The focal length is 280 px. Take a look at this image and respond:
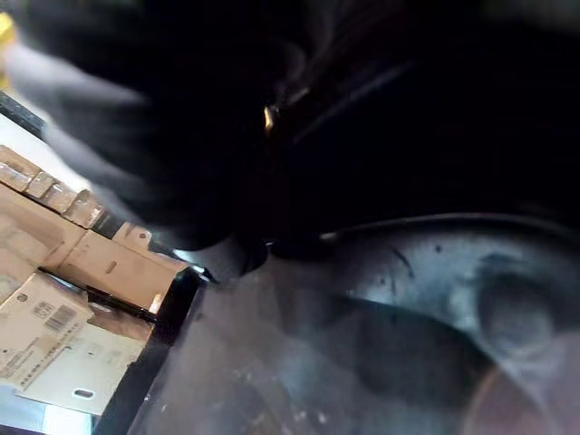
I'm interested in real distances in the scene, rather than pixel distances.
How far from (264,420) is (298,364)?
0.085 ft

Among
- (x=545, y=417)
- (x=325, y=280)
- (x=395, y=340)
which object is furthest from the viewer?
(x=325, y=280)

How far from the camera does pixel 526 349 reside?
7.2 centimetres

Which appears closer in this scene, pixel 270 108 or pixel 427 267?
pixel 270 108

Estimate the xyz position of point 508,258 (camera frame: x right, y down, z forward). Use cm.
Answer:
(6.3, 0.7, 7.9)

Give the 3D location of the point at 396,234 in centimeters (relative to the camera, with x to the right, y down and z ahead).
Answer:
(4.1, 0.1, 9.8)

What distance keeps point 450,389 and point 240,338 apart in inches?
3.55

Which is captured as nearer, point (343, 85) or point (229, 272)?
point (343, 85)

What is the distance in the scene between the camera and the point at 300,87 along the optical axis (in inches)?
2.64

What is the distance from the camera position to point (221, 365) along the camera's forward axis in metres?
0.140

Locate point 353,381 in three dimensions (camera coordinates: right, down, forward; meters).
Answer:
(0.025, 0.049, 0.094)

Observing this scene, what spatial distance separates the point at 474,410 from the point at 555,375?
20 mm

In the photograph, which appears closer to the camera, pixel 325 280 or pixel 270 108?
pixel 270 108

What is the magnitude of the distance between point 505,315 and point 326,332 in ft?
0.177

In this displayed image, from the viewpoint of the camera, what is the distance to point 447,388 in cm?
7.9

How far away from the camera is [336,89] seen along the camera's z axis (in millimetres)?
81

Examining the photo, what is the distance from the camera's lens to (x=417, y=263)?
93mm

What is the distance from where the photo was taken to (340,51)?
68 millimetres

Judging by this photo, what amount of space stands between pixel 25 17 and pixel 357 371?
114 millimetres

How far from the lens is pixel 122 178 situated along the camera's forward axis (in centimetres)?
6.0

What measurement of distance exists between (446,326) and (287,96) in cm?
7.9

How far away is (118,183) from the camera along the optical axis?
2.42 inches

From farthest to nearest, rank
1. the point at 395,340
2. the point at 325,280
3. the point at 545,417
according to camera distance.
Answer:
the point at 325,280 > the point at 395,340 > the point at 545,417
